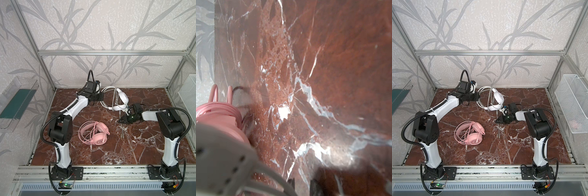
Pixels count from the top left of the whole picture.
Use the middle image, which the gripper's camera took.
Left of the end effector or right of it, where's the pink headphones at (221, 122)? left
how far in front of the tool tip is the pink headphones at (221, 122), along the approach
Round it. 10 cm
